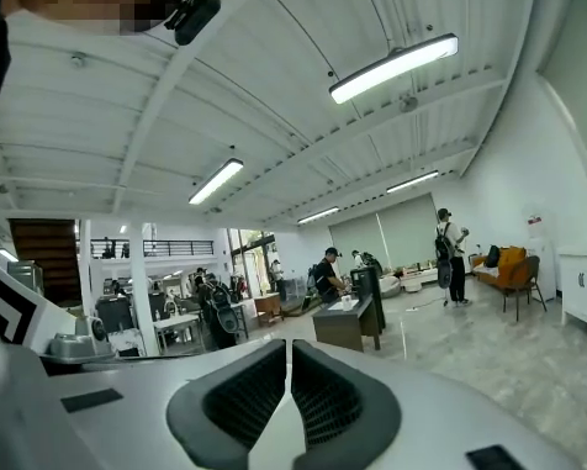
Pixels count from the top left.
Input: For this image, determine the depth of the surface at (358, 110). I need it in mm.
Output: About 2005 mm from the camera.
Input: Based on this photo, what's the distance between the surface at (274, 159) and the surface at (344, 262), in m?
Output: approx 3.537 m
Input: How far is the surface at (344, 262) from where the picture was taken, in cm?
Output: About 516.6 cm from the camera.
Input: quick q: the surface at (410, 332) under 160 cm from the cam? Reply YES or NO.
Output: NO
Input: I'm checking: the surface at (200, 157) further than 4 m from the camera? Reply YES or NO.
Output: NO
